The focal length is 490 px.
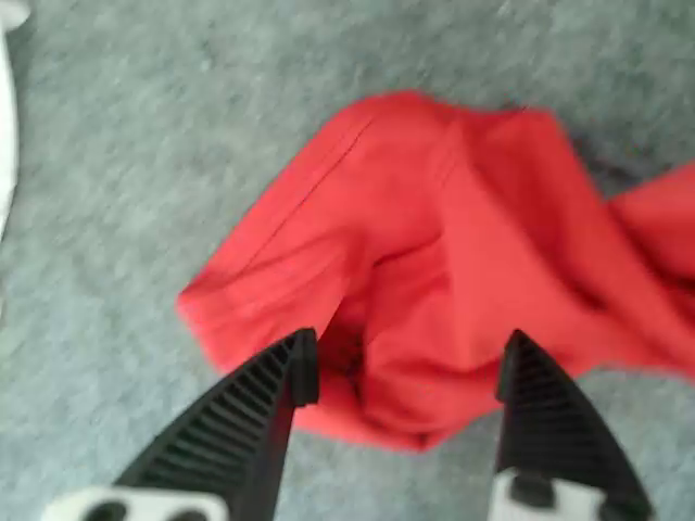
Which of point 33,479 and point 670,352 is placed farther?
point 33,479

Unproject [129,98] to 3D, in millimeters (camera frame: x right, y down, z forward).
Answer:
(-103, -78, 234)

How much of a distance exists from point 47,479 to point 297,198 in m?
0.20

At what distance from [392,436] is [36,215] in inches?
7.96

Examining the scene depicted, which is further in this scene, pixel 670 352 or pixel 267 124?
pixel 267 124

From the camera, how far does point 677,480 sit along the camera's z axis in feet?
0.80

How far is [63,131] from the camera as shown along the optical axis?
0.24m

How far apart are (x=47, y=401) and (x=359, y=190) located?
0.20 meters

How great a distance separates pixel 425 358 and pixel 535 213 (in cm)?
9.1

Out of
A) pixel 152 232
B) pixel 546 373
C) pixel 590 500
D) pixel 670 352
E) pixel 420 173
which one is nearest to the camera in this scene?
pixel 590 500

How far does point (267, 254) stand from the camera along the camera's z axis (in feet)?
0.78

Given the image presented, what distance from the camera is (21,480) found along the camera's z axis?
0.26 meters

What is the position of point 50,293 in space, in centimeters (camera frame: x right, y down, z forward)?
(-14.9, 1.6, 24.8)

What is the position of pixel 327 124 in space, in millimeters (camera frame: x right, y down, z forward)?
(-9, -63, 226)

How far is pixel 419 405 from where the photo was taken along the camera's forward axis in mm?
216

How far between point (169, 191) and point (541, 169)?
6.60 inches

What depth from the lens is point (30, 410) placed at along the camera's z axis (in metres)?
0.26

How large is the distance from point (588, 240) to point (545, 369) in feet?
0.19

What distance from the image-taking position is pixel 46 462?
0.854 ft

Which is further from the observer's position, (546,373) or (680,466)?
(680,466)

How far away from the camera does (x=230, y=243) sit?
23.7cm

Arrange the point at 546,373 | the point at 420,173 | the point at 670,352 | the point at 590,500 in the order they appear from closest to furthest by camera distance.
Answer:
the point at 590,500 < the point at 546,373 < the point at 670,352 < the point at 420,173

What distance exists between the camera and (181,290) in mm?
244
